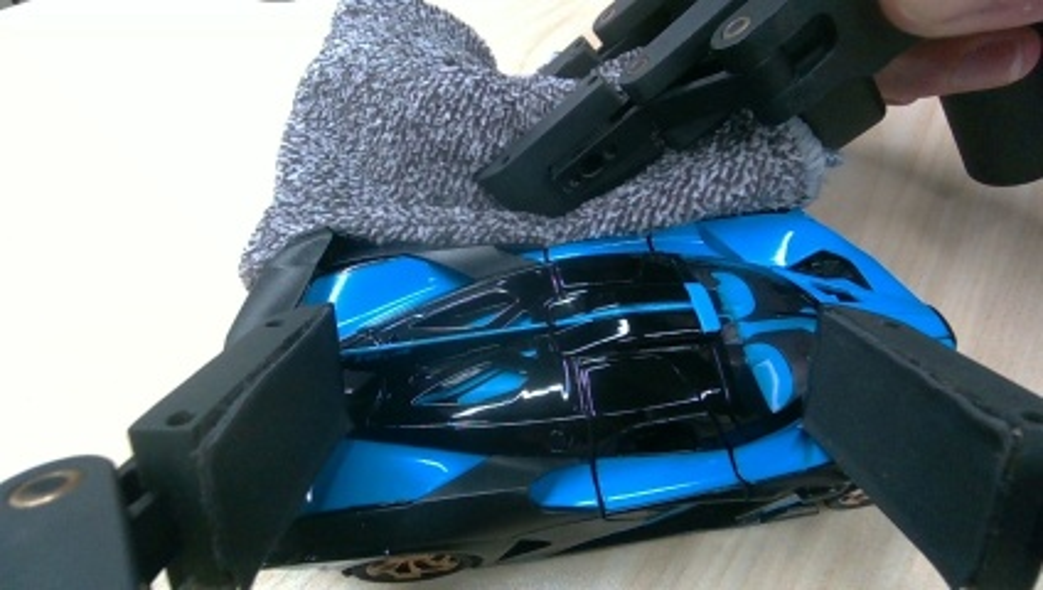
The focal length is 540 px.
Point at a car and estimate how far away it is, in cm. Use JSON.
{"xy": [576, 374], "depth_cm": 9.8}
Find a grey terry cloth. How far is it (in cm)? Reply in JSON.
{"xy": [407, 116], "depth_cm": 13.0}
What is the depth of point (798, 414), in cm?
10.1
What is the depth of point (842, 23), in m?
0.087
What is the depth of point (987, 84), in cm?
11.2
